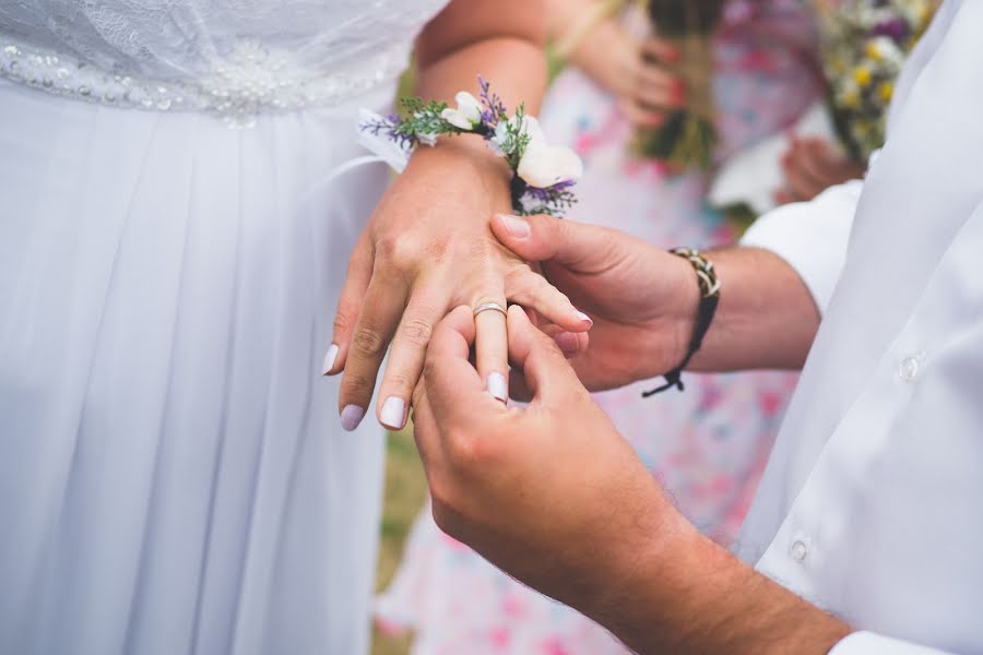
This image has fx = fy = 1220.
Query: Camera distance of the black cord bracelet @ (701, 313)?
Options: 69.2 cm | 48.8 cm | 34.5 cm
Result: 69.2 cm
